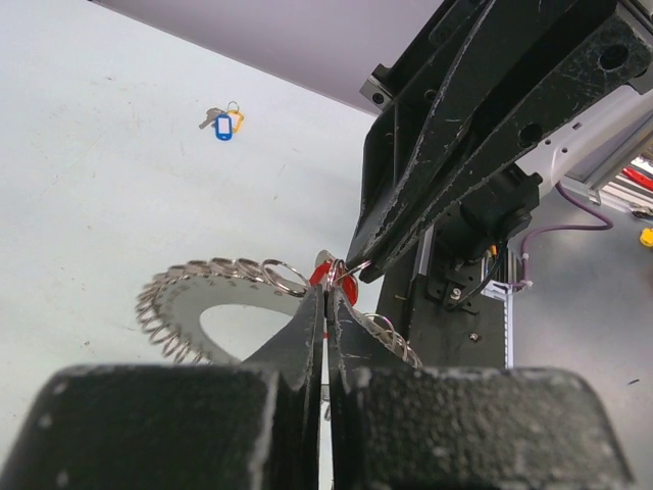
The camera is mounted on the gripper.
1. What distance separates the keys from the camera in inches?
22.9 inches
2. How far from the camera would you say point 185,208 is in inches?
18.7 inches
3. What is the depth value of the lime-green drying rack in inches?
Can't see any lime-green drying rack
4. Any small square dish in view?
No
